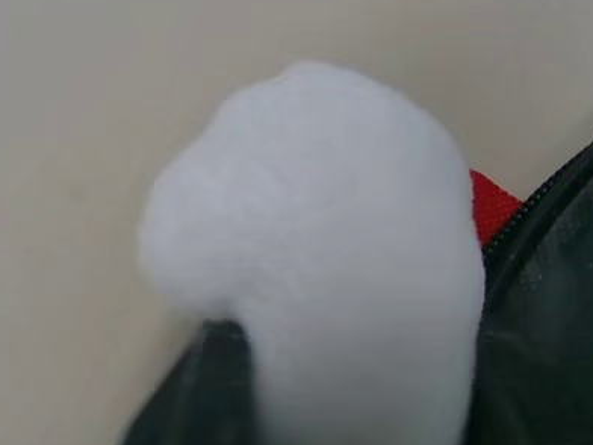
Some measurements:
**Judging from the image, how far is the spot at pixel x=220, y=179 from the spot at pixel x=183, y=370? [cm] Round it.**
3 cm

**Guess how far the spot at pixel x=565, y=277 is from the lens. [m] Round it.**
0.10 m

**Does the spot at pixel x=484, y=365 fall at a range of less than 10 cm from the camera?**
yes

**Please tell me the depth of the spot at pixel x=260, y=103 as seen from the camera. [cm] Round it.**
9 cm

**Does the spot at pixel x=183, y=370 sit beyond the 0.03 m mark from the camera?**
yes

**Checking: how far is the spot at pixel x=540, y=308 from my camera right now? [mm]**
97 mm

